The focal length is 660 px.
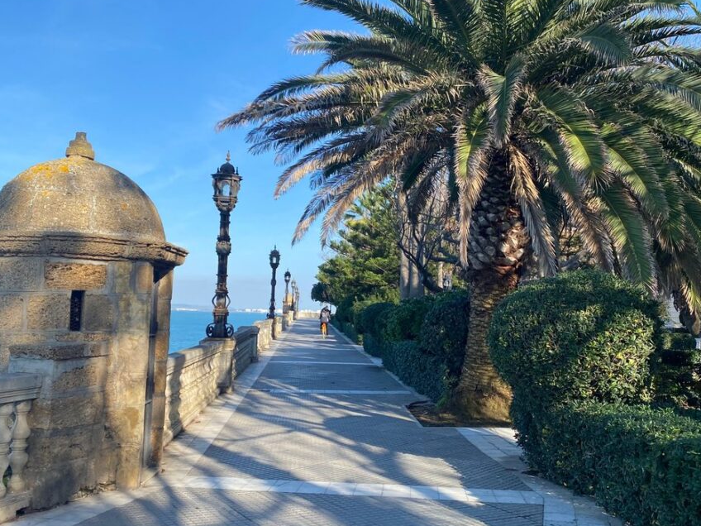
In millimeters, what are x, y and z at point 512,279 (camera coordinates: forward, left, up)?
(10342, -2547, -267)

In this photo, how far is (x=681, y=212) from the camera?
28.7ft

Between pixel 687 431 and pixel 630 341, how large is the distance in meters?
1.85

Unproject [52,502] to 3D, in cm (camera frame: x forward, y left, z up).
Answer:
(547, 239, -192)

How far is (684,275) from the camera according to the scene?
10611 millimetres

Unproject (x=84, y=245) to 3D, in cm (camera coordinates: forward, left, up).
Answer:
(582, 226, 15)

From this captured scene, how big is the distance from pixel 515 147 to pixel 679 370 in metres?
6.88

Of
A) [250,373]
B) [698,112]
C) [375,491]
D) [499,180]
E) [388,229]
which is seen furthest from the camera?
[388,229]

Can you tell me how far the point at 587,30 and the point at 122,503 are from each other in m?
7.09

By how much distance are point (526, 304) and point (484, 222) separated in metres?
3.47

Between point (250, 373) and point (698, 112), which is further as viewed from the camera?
point (250, 373)

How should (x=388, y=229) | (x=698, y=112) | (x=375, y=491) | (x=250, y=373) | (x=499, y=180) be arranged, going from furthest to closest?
1. (x=388, y=229)
2. (x=250, y=373)
3. (x=499, y=180)
4. (x=698, y=112)
5. (x=375, y=491)

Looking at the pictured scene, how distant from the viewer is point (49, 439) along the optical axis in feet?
17.9

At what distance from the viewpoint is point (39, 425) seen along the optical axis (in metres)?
5.44

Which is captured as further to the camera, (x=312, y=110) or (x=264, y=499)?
(x=312, y=110)

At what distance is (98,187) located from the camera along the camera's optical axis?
6.12 meters

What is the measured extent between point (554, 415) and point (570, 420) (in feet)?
1.14

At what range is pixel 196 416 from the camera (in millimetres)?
10637

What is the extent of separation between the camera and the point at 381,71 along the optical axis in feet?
35.9

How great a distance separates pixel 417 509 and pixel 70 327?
11.3 ft

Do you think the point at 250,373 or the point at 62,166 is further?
the point at 250,373

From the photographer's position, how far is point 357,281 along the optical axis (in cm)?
4259

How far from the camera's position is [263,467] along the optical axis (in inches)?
288
